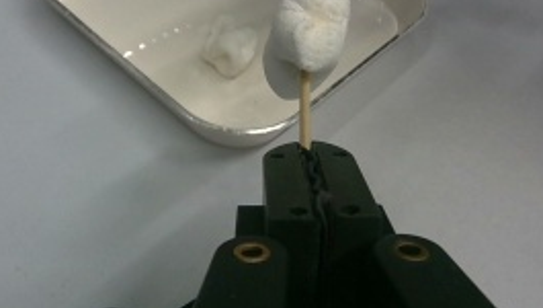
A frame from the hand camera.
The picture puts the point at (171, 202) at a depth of 162 mm.
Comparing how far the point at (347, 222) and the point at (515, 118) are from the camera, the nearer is the point at (347, 222).
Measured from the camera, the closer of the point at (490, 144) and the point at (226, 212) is the point at (226, 212).
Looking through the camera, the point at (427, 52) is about 232 mm away.
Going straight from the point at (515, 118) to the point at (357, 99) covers 78 mm.
